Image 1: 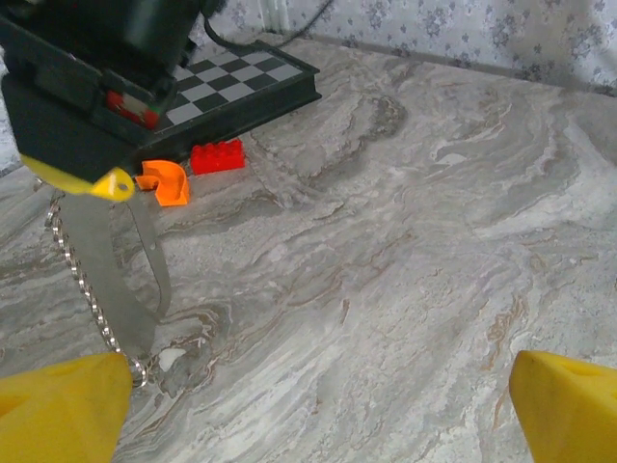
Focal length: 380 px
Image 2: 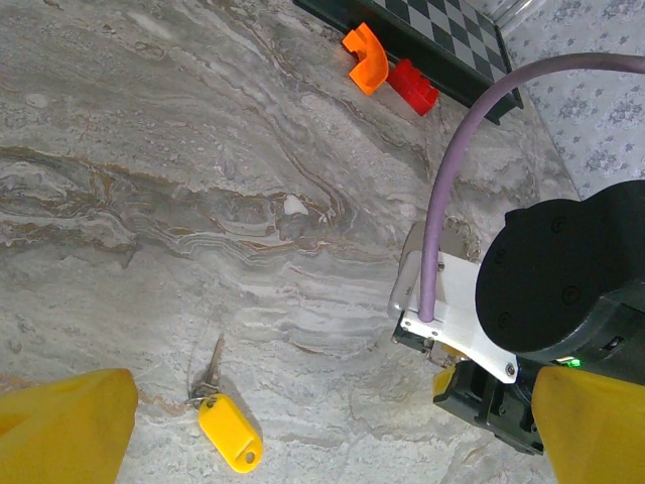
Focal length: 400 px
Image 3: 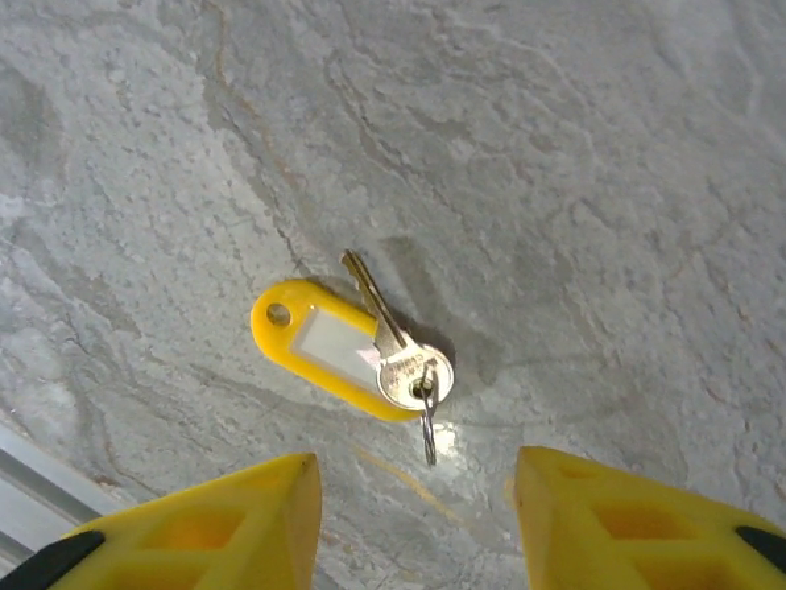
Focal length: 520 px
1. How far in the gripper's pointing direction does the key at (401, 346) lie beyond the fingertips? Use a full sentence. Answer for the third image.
For the fingertips to be even with the key at (401, 346), the arm must advance 3.2 centimeters.
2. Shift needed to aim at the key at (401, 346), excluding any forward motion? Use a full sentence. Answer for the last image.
The gripper is lined up with the key at (401, 346) once it moves 0.4 centimeters left and 0.7 centimeters up.
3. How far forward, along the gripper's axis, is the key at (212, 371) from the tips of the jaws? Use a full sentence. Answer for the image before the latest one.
The fingertips would draw level with the key at (212, 371) after a forward move of 10.9 centimeters.
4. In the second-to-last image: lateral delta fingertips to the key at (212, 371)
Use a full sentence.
Compared with the fingertips, the key at (212, 371) sits off to the side by 7.1 centimeters left.
